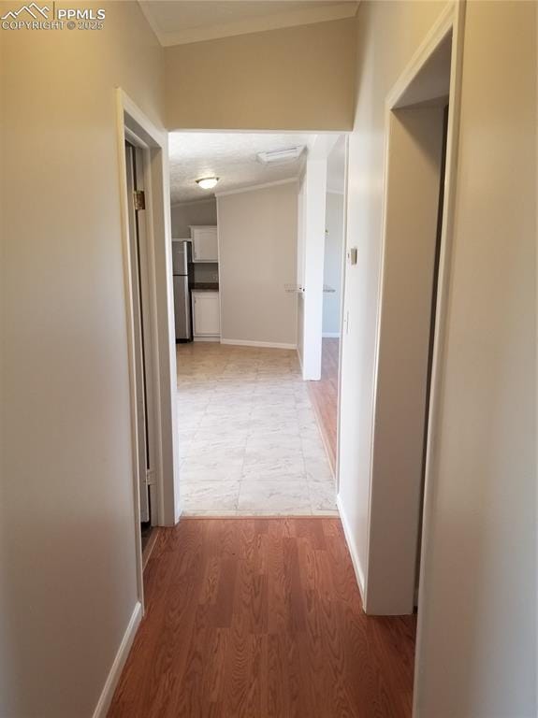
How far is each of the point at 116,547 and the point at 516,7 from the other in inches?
70.1

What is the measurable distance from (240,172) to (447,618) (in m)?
5.82

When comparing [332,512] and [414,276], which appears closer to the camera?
[414,276]

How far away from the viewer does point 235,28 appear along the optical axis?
2.29 metres

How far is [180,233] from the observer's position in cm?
886

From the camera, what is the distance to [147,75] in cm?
203

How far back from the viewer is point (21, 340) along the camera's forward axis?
40.7 inches

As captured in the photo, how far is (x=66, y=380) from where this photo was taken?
126cm

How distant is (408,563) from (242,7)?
245 centimetres

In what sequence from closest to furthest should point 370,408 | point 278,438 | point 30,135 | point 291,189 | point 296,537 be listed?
point 30,135 < point 370,408 < point 296,537 < point 278,438 < point 291,189

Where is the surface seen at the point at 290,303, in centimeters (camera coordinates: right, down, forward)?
(33, -85, 745)

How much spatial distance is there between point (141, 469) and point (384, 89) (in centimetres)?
205

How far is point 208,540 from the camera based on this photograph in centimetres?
257

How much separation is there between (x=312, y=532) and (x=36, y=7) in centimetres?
244

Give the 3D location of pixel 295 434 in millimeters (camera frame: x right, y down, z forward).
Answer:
(218, 628, 4090)

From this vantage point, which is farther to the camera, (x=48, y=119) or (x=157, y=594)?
(x=157, y=594)

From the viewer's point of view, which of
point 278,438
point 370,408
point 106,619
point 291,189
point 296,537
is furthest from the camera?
point 291,189

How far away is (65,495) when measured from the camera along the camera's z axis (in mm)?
1264

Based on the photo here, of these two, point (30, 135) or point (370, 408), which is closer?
point (30, 135)

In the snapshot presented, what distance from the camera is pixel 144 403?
251 centimetres

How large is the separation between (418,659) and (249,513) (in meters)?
1.57

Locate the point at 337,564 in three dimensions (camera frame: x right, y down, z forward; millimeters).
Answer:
(333, 1001, 2393)

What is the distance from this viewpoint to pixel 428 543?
125 centimetres
